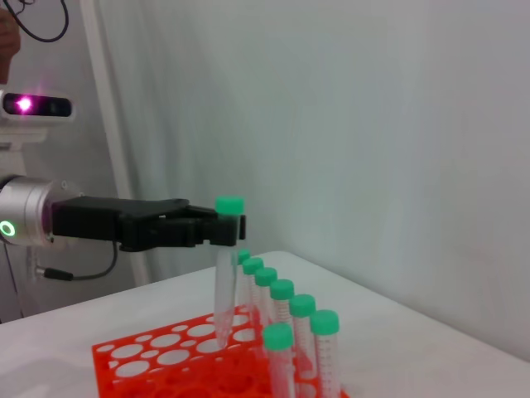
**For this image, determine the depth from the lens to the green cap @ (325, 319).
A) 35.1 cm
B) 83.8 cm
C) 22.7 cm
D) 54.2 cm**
A

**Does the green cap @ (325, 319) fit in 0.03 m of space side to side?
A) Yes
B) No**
A

